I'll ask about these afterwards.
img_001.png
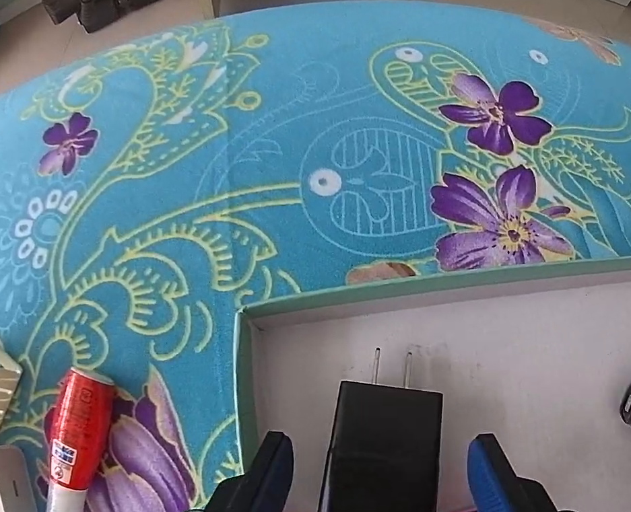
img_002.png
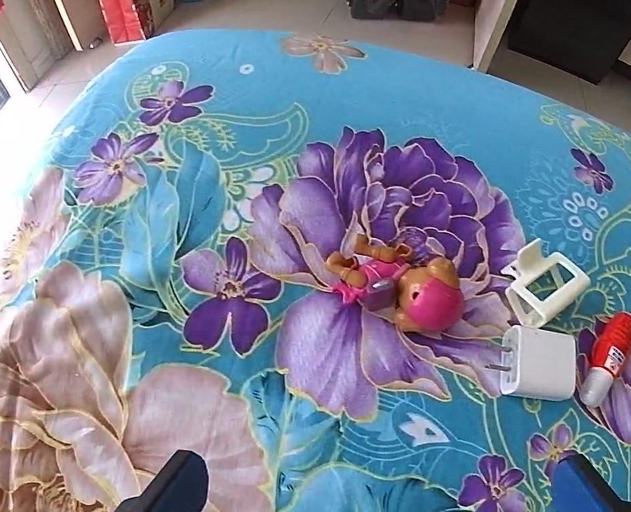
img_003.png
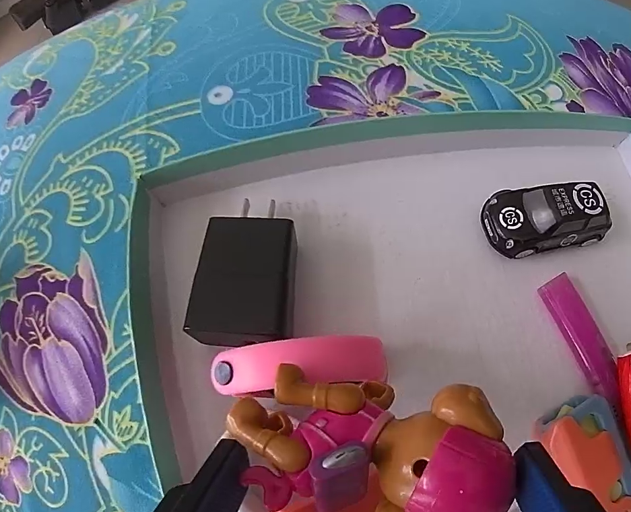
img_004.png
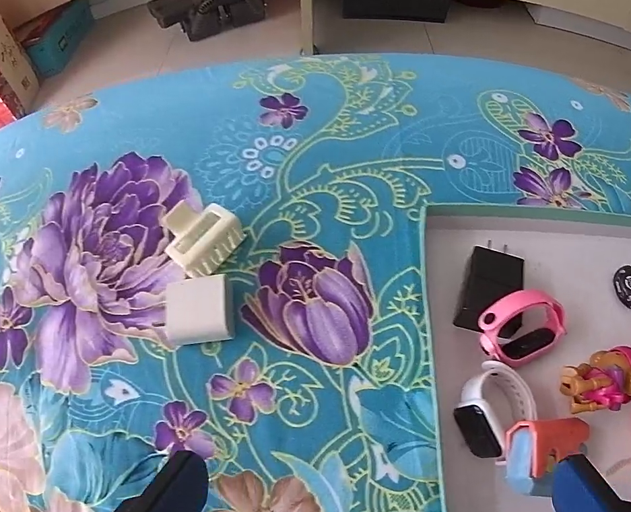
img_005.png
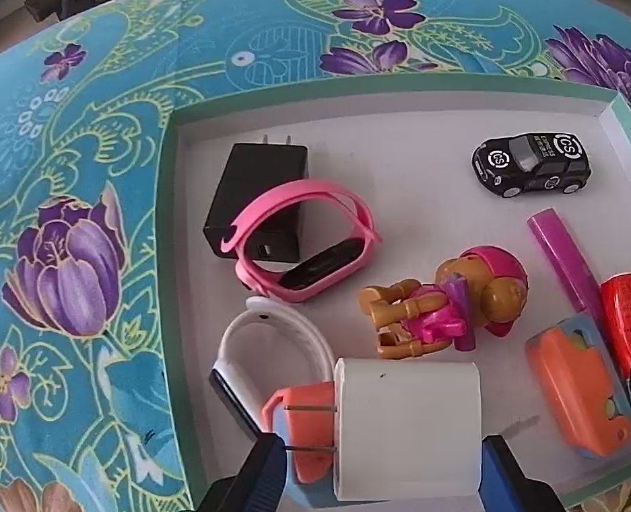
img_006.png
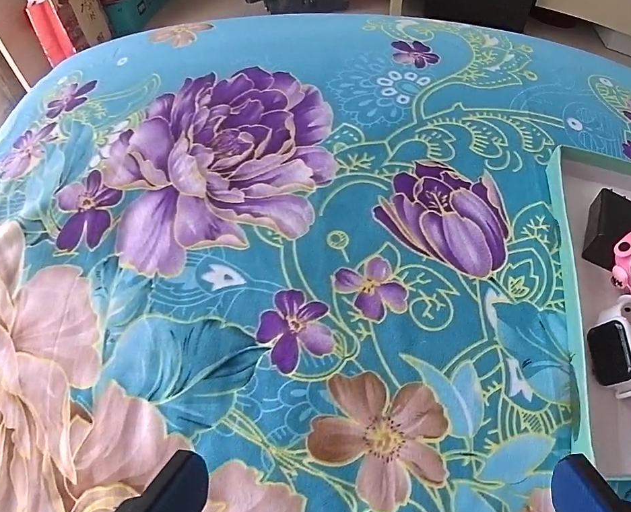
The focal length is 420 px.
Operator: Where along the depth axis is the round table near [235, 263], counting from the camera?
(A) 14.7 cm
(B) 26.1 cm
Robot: B
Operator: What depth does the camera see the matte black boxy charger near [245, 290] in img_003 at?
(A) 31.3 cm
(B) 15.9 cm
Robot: B
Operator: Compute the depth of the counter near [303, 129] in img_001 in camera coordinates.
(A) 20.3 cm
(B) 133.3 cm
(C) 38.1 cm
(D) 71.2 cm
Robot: A
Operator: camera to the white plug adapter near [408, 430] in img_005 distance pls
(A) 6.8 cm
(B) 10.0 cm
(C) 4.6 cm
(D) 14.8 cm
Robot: B
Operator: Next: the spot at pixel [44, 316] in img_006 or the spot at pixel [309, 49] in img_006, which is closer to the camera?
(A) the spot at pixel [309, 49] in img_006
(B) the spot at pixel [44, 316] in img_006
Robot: B
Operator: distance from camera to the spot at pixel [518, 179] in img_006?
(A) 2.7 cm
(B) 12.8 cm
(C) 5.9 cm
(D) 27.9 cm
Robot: D
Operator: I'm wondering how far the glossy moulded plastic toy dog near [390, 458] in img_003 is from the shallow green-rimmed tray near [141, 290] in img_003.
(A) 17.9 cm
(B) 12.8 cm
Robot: B
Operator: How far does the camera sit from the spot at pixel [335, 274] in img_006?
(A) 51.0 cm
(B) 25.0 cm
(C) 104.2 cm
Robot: B
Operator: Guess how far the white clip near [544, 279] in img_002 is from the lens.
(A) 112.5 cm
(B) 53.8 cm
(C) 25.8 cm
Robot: C
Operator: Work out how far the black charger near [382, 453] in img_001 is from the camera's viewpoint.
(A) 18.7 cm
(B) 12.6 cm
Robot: B
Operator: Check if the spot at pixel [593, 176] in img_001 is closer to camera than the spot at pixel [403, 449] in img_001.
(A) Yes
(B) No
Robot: B
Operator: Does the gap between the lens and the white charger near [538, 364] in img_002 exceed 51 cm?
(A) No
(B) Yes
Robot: A
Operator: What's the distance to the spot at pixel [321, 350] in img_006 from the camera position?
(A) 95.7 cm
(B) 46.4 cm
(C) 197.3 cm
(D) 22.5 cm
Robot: D
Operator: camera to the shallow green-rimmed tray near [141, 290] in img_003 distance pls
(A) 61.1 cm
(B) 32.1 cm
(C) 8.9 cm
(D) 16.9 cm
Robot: D
